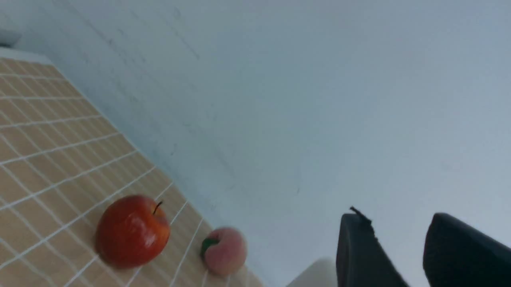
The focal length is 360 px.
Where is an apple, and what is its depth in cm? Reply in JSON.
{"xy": [133, 227], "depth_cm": 38.9}
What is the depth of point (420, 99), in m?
0.690
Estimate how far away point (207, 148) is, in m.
0.778
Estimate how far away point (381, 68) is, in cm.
68.7
